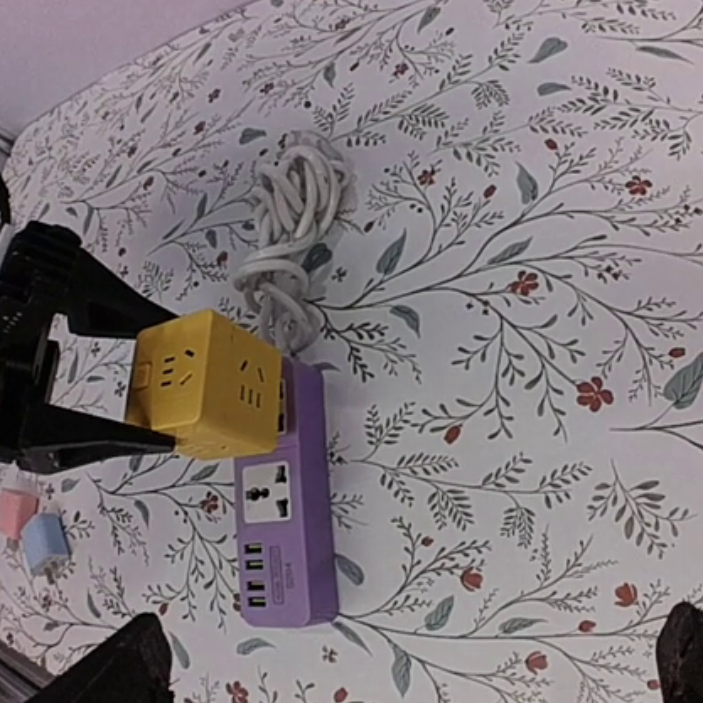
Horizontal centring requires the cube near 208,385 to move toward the right.
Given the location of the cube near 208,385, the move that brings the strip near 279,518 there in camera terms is 2.0 cm to the left, 7.8 cm up and 5.4 cm back.
